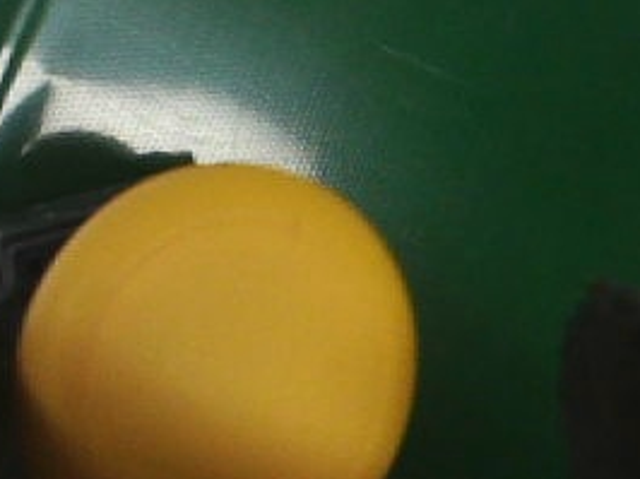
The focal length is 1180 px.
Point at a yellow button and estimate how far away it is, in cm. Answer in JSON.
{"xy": [217, 364], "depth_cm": 10.8}
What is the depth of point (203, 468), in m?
0.107
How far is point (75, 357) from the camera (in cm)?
10.7
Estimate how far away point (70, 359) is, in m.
0.107
